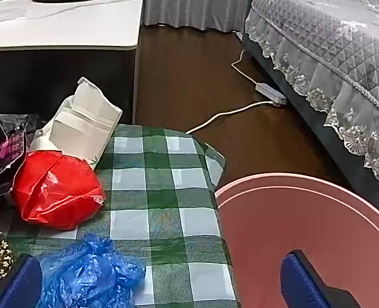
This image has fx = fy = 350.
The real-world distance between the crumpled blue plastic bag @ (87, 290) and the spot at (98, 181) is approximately eleven centimetres.
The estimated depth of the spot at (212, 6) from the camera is two hundred twelve centimetres.
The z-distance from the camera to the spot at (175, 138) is forty centimetres.
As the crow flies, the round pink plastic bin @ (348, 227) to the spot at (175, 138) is twenty-five centimetres.
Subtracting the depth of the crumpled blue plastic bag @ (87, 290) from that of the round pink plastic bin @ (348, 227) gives twenty-one centimetres.
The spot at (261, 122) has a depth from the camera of one hundred sixteen centimetres.
